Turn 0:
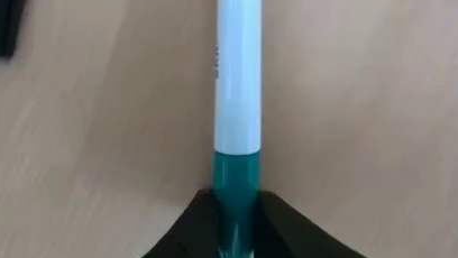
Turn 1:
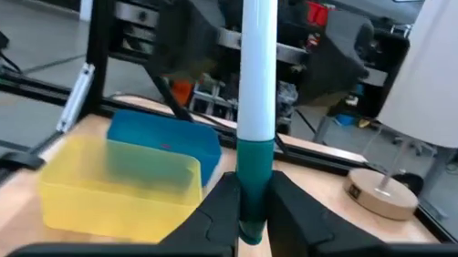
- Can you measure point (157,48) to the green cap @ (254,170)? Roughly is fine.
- 105 mm
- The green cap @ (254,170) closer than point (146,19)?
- yes
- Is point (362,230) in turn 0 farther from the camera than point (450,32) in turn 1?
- no
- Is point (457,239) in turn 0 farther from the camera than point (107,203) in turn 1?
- no
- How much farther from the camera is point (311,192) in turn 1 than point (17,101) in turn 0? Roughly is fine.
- 512 mm
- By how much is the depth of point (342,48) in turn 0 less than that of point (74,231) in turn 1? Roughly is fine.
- 250 mm
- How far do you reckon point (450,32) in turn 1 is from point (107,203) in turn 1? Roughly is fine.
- 553 mm
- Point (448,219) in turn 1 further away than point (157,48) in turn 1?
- yes
